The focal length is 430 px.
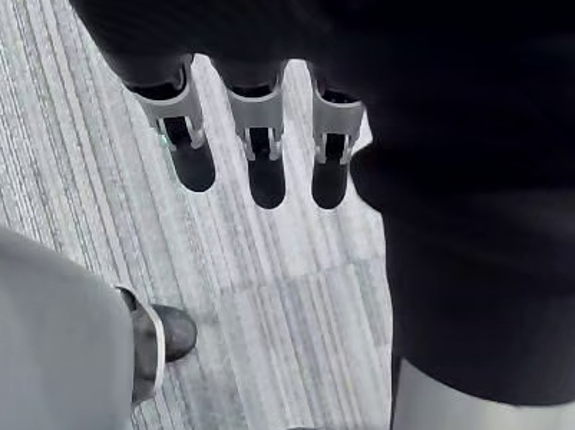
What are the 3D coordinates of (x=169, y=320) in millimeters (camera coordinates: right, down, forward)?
(-122, 113, 476)

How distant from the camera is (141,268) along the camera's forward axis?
51.5 cm

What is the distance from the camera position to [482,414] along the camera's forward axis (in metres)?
0.069

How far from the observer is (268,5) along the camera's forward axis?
0.066 meters

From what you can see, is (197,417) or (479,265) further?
(197,417)

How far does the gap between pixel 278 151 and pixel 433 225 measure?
0.353 feet

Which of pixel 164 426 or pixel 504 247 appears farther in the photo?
pixel 164 426

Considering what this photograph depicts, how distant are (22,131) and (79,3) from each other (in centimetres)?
50.1

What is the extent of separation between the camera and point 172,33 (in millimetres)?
78

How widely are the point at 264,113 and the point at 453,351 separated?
9.9 centimetres

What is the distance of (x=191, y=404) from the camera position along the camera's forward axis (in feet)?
1.623

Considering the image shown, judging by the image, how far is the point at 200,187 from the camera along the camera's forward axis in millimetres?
187

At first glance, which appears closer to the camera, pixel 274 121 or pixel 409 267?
pixel 409 267

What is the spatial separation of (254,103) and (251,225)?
43.5 cm

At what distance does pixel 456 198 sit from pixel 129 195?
512 mm

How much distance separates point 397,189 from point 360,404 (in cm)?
56.3

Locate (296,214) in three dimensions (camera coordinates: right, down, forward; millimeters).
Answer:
(14, 0, 592)

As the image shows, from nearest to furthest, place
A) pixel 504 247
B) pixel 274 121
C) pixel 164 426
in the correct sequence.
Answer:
pixel 504 247 < pixel 274 121 < pixel 164 426

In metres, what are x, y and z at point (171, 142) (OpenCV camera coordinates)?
(-0.039, -0.025, 0.164)

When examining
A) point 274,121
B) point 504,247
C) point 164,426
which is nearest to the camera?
point 504,247

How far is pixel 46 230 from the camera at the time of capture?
1.629 feet

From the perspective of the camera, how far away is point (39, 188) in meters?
0.505

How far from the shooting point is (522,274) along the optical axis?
5.7 cm
